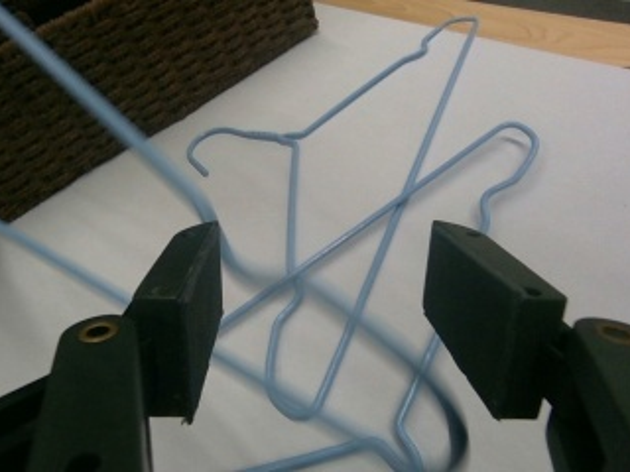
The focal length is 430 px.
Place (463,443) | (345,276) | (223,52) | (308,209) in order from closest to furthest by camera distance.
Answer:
(463,443) → (345,276) → (308,209) → (223,52)

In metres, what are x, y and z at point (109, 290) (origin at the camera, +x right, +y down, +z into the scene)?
(-0.142, 0.037, 0.285)

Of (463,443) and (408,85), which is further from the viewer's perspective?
(408,85)

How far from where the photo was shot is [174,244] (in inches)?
3.50

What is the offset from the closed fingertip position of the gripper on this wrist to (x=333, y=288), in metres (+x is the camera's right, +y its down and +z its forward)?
(0.010, 0.024, 0.138)

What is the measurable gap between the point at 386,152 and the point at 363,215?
63 millimetres

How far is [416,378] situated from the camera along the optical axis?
0.21 meters

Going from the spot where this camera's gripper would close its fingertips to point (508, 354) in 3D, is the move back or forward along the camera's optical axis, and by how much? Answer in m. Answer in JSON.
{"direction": "back", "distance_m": 0.038}

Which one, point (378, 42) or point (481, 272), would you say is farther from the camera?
point (378, 42)

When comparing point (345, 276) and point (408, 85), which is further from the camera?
point (408, 85)

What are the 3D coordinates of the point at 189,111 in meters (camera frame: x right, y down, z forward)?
(-0.121, -0.121, 0.405)

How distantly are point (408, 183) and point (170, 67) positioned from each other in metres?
0.24

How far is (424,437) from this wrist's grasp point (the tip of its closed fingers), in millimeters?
124

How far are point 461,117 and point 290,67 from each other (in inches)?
7.26

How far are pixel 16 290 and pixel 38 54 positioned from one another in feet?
0.59

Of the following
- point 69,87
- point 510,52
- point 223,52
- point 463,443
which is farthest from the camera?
point 223,52

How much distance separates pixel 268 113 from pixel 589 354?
352 millimetres

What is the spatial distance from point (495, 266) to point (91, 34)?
36.1cm

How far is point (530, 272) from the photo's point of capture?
0.264ft

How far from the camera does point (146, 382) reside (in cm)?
6.9

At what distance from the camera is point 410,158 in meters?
0.31

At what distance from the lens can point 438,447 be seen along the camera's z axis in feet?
0.62

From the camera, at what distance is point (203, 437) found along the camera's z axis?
0.21 meters

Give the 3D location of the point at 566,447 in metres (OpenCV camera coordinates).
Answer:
(0.038, 0.032, 0.067)

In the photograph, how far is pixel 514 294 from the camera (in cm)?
7.4

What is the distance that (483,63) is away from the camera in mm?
365

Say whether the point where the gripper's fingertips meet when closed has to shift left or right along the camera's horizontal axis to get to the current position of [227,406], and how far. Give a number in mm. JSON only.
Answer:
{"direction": "left", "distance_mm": 46}
